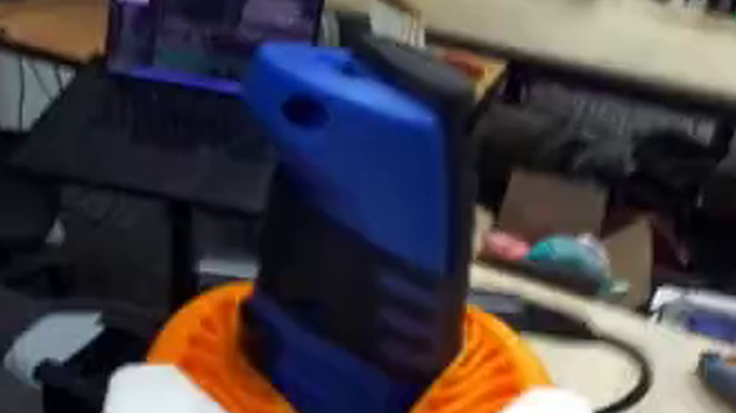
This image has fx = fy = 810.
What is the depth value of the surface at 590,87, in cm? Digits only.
201.7
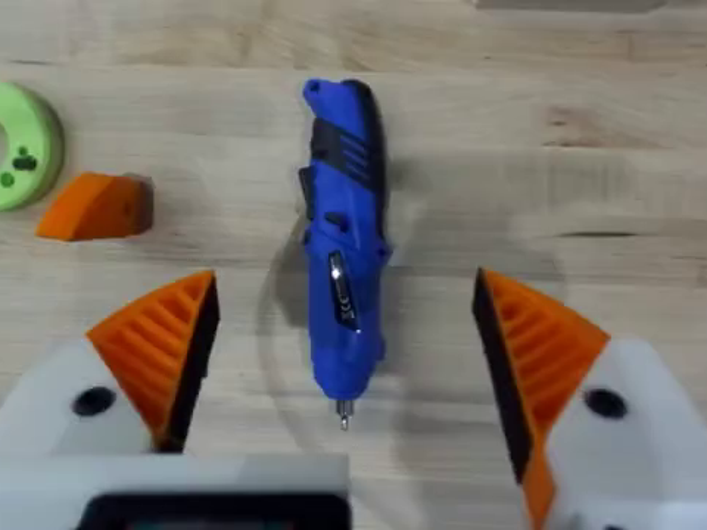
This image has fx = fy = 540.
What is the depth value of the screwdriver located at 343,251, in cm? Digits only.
33.2
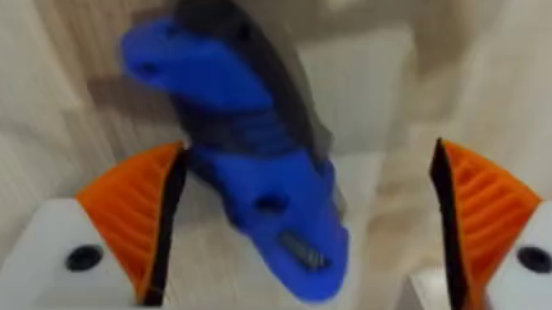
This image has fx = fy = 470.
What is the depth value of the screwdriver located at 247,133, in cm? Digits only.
19.6
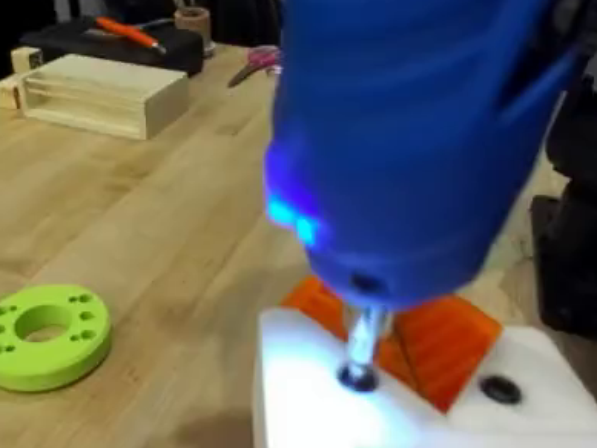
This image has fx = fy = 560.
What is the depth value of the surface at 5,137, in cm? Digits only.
63.8
